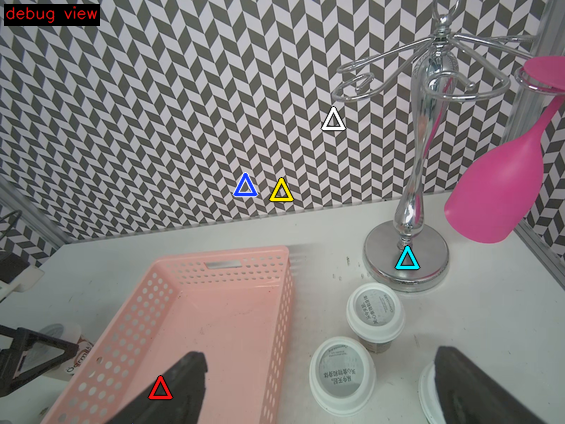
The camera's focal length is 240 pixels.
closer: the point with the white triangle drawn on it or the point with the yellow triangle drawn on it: The point with the white triangle drawn on it.
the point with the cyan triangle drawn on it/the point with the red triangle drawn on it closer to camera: The point with the red triangle drawn on it.
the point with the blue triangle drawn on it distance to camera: 22.7 inches.
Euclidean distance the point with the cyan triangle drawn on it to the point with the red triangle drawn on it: 16.0 inches.
